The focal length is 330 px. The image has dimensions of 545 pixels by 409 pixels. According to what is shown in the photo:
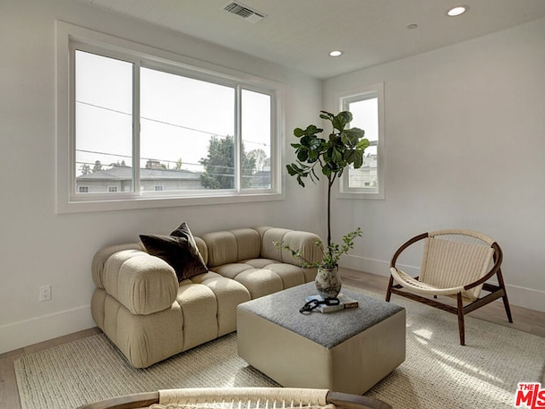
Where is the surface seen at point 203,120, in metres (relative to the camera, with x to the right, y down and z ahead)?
(-0.77, -0.94, 3.64)

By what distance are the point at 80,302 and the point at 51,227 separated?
2.17 feet

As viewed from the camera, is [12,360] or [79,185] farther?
[79,185]

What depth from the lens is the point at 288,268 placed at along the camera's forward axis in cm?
311

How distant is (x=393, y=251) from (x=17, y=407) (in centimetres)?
379

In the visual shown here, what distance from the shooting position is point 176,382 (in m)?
2.00

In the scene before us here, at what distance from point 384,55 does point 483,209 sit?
2.09 metres

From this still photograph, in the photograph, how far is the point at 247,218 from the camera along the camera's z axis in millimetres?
3955

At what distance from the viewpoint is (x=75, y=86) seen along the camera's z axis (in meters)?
2.74

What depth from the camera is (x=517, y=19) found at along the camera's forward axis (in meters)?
2.95

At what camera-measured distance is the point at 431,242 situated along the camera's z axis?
10.6 feet

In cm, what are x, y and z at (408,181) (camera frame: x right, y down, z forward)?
(167, -29, 398)

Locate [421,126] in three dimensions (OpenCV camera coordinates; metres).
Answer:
(1.76, -0.92, 3.84)

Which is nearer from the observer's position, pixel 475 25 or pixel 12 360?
pixel 12 360

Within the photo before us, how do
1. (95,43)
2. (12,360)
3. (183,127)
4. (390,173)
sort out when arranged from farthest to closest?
(390,173)
(183,127)
(95,43)
(12,360)

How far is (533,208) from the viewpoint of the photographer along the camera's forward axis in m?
3.06

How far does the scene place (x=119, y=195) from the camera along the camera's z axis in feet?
9.81

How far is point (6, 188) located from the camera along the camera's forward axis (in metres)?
2.38

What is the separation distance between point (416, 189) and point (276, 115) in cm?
201

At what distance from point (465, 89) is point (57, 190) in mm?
4012

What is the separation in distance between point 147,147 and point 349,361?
2619 millimetres

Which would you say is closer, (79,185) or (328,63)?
(79,185)

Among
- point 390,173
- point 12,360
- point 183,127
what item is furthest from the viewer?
point 390,173
